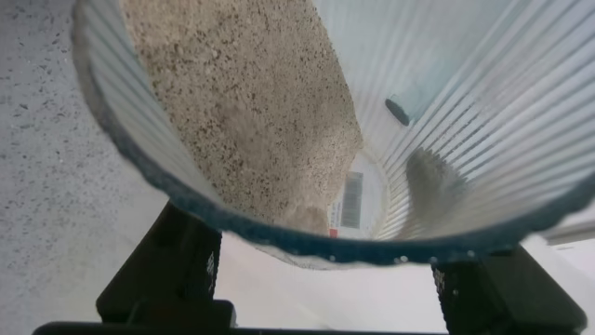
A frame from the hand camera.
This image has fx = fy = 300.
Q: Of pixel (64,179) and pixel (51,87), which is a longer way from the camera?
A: pixel (64,179)
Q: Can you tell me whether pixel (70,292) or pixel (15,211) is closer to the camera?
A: pixel (15,211)
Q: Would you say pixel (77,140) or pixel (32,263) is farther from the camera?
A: pixel (32,263)
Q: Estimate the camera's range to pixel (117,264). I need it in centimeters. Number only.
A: 46.8
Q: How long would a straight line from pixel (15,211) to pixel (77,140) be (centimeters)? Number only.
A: 6.6
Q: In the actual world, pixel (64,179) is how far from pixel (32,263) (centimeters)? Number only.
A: 10.3
